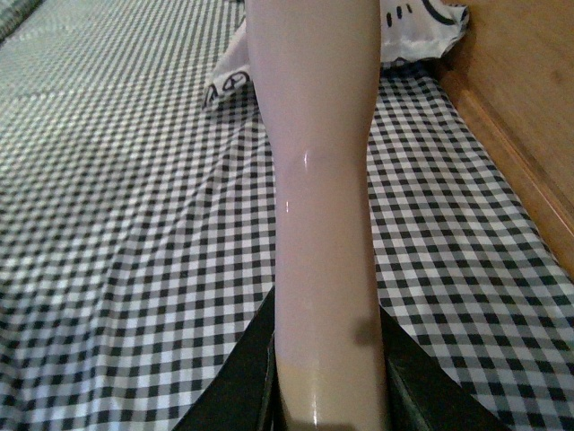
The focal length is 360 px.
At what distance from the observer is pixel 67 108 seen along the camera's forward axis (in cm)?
68.3

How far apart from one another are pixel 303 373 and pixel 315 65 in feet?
0.239

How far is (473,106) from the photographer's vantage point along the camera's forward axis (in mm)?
494

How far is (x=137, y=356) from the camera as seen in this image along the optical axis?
34.3 centimetres

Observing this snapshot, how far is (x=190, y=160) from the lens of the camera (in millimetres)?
532

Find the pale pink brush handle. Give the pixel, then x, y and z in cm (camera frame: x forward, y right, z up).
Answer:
[318,180], at (8.4, 0.7, 0.9)

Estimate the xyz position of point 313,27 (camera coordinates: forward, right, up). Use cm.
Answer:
(9.3, 0.7, 5.0)

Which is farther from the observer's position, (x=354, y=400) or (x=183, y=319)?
(x=183, y=319)

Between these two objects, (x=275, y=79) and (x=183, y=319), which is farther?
(x=183, y=319)

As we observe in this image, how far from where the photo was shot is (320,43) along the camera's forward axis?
9.2 cm

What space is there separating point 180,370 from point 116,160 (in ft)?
1.203

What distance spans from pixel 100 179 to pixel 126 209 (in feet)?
0.306

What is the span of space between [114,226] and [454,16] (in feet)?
1.704

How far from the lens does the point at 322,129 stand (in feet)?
0.287

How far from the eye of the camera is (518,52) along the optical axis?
1.304 feet

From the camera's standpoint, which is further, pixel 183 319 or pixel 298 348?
pixel 183 319

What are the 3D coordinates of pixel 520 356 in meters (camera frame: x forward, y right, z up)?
(0.297, 0.196, -0.115)

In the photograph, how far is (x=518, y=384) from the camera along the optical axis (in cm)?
28.4
